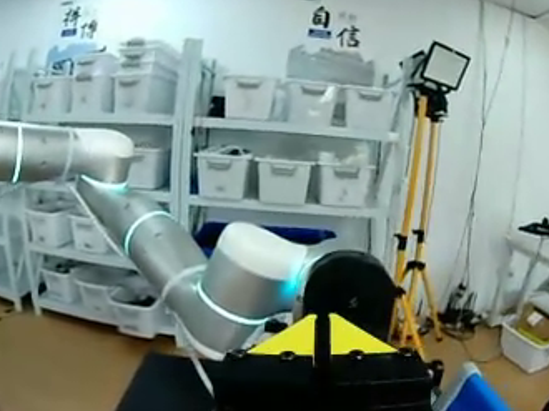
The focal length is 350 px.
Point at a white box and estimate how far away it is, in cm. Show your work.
Location: (281, 177)
Opposite edges: (258, 181), (308, 181)
Apparent size = 308 - 258 = 50 px
Real size ≈ 25.2 cm
Distance = focal length · real size / apparent size = 350 · 25.2 / 50 = 176.4 cm
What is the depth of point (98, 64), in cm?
162.9
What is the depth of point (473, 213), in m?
2.530
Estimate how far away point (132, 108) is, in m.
1.705
